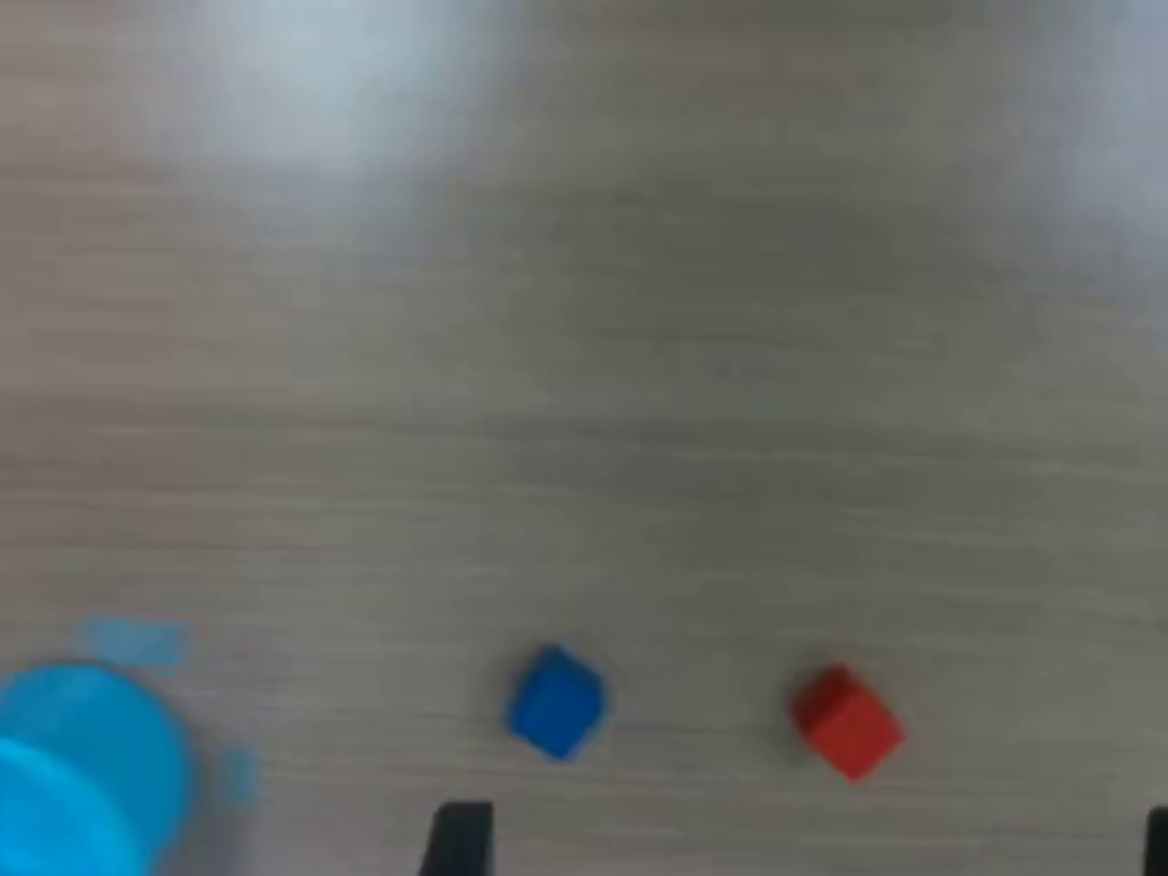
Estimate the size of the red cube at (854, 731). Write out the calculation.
Actual size ≈ 3.6 cm
Edge pixels: (810, 687), (882, 759)
Apparent size = √((882 − 810)² + (759 − 687)²) = 102 px
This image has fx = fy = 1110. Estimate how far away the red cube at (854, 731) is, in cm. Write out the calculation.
Depth = focal length × actual size ÷ apparent size = 1110 × 3.6 ÷ 102 = 39.2 cm
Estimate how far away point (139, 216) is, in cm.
37.2
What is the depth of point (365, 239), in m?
0.375
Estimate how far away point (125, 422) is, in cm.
38.6
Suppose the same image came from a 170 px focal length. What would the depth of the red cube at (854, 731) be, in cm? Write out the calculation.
Depth = focal length × actual size ÷ apparent size = 170 × 3.6 ÷ 102 = 6.0 cm
